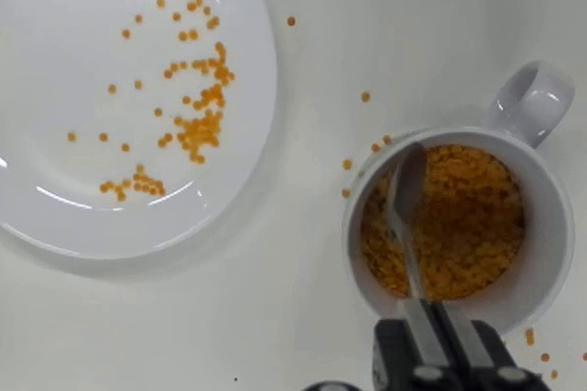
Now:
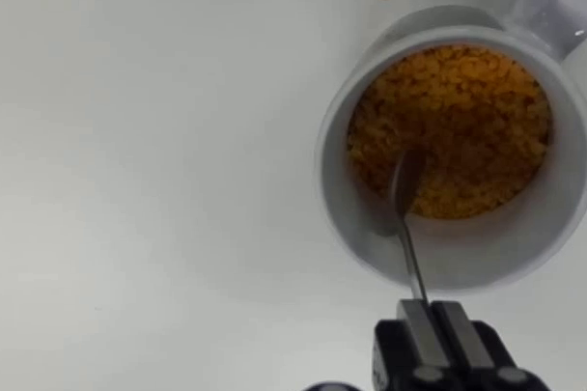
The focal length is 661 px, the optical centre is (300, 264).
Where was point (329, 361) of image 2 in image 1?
out of view
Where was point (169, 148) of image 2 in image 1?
out of view
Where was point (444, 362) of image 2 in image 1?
on the gripper
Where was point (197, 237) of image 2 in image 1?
out of view
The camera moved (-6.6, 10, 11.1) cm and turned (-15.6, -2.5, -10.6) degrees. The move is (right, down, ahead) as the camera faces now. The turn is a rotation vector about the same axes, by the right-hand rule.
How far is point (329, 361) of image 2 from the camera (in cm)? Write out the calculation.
In image 1: out of view, so can't triangulate
Estimated depth ≈ 37.5 cm
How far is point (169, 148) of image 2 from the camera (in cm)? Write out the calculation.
In image 1: out of view, so can't triangulate
Estimated depth ≈ 33.4 cm
